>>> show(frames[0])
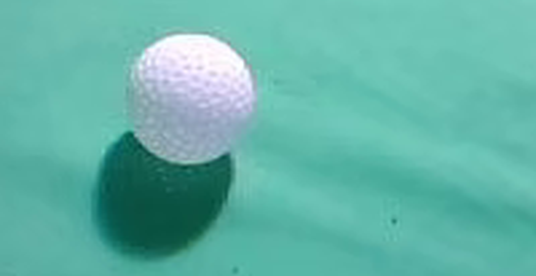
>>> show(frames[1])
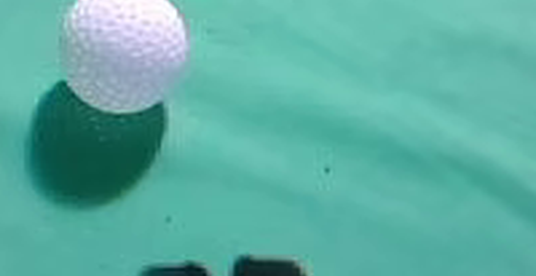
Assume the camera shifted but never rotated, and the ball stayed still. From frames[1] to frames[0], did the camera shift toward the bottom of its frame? No
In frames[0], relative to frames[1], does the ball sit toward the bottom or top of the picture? Bottom
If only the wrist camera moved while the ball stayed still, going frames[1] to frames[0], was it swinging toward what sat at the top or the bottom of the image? The top
